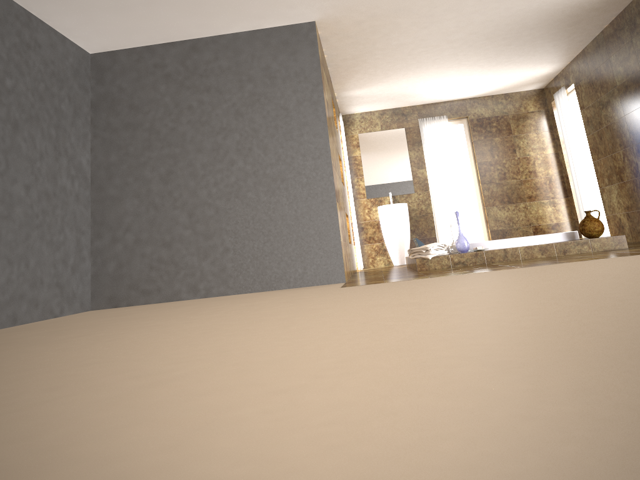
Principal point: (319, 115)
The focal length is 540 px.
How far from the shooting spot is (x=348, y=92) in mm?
7853

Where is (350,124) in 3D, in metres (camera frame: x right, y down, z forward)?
(0.52, 0.14, 8.99)

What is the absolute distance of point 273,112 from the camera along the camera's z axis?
518 centimetres

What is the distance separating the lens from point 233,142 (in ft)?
16.9

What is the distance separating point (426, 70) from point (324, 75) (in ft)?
7.16

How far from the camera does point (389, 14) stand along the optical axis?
5.41 meters

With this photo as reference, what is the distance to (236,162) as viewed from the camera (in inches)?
200

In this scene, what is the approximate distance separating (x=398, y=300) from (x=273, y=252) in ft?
8.19

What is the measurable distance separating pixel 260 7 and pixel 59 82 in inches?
76.5

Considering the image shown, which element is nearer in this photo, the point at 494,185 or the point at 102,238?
the point at 102,238

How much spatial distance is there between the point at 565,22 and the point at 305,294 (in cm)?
438

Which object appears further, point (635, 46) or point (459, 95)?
point (459, 95)

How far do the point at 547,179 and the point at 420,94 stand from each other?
2407 mm

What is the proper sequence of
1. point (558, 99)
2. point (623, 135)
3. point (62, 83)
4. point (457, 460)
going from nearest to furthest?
point (457, 460), point (62, 83), point (623, 135), point (558, 99)

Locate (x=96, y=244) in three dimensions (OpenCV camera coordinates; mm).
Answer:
(-2084, 1202, 5037)

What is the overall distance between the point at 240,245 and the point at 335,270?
0.89 meters

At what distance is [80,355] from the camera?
1815 millimetres

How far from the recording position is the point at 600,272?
9.18 feet

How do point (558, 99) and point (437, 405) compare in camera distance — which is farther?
point (558, 99)

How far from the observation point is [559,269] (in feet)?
11.1

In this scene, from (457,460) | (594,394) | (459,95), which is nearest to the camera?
(457,460)

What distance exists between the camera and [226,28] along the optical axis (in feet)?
17.4

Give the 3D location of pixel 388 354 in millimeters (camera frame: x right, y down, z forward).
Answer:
(156, 542, 1229)
